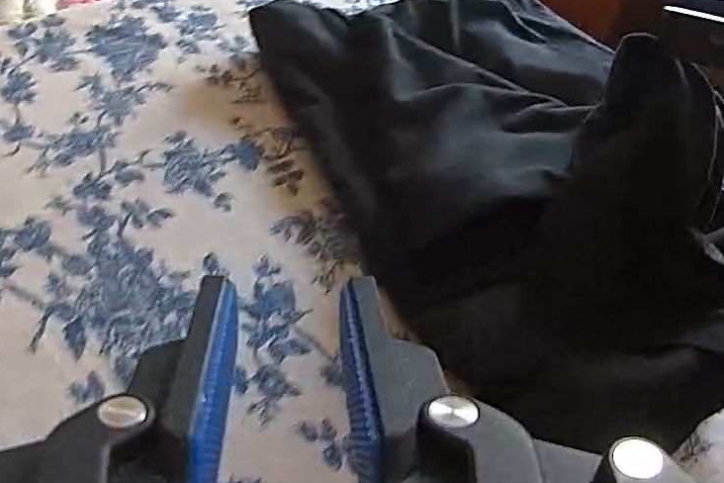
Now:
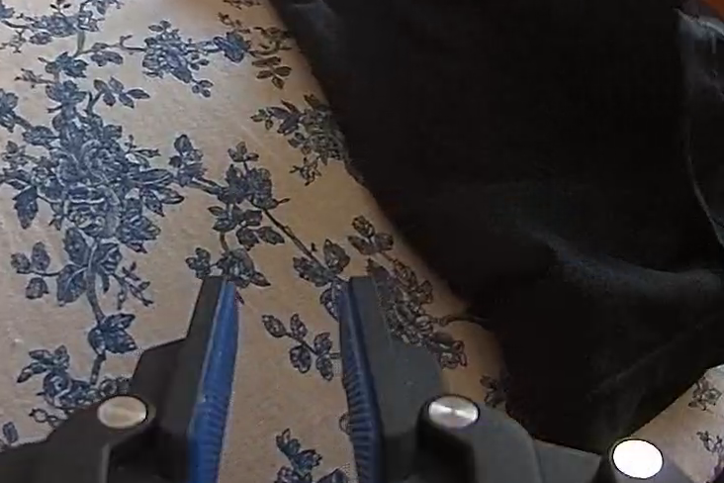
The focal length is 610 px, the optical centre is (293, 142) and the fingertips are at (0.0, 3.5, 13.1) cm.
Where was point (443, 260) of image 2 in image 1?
[453, 356]
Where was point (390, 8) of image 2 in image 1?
[391, 104]
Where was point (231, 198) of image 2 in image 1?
[260, 313]
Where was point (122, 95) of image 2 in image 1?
[149, 216]
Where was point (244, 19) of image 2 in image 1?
[255, 120]
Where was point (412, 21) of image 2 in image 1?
[413, 118]
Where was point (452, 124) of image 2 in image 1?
[455, 223]
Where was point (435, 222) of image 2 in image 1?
[444, 321]
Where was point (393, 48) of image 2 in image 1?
[396, 149]
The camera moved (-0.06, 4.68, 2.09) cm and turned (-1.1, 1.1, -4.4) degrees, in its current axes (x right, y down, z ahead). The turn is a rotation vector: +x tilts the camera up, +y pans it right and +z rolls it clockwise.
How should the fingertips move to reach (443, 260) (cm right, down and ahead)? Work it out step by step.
In image 1: (453, 356)
Lens distortion: too large to triangulate
Depth by eye ≈ 22.4 cm
Right of the camera ≈ 5.7 cm
Down from the camera ≈ 4.5 cm
From the fingertips = (right, down, depth) - fingertips = (5.7, 4.5, 22.4) - (0.0, 3.5, 13.1) = (5.7, 1.0, 9.3) cm
Between the fingers? no
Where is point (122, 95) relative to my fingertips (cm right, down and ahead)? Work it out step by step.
In image 1: (149, 216)
Lens distortion: small
Corrected for the turn = (149, 216) rotated by (1.1, -1.1, 4.4) degrees = (132, 193)
Parallax in y = 193 - 95 = 98 px
Pixels from centre = 193 - 142 = 51 px
Depth = (focal length × move down - pixels from centre × move ahead) / parallax = (610 × 4.68 - 51 × 2.09) / 98 = (2854.8 - 106.59) / 98 = 2748.21 / 98 = 28.0 cm
Right of the camera ≈ -8.1 cm
Down from the camera ≈ -2.2 cm
From the fingertips = (right, down, depth) - fingertips = (-8.1, -2.2, 28.0) - (0.0, 3.5, 13.1) = (-8.1, -5.7, 14.9) cm
Between the fingers? no
